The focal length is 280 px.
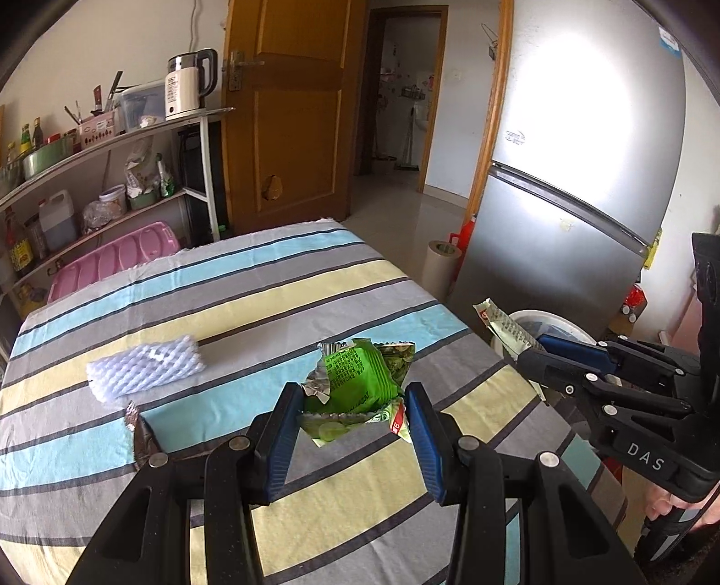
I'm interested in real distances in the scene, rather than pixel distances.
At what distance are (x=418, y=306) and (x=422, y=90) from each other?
12.521 feet

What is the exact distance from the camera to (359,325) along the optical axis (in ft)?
0.879

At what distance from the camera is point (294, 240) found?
39.8 cm

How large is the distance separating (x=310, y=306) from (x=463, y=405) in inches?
6.90

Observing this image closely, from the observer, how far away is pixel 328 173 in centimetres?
144.2

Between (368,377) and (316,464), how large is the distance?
9.0 centimetres

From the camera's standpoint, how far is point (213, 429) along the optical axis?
6.54 inches

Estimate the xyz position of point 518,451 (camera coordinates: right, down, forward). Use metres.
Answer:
(0.126, 0.121, 0.169)

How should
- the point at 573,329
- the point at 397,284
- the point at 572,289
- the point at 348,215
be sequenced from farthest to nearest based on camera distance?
the point at 348,215 > the point at 572,289 > the point at 573,329 > the point at 397,284

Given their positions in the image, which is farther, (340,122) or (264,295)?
(340,122)

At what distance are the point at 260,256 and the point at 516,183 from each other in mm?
613

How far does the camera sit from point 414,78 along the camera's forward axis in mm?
2808

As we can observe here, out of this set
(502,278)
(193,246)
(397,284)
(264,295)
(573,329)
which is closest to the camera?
(264,295)

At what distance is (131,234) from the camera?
2.674 feet

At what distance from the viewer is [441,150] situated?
222.3 cm

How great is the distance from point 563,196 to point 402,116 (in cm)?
324.6

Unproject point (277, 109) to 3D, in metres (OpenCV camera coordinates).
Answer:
(-0.351, -0.802, 0.998)

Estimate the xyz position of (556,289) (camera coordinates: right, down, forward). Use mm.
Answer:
(518, -18, 615)

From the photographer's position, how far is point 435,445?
7.5cm

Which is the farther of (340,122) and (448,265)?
(340,122)

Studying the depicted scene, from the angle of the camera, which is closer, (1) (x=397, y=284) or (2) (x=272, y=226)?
(1) (x=397, y=284)

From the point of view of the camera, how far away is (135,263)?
0.659 m

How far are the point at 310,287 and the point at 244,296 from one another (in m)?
0.074
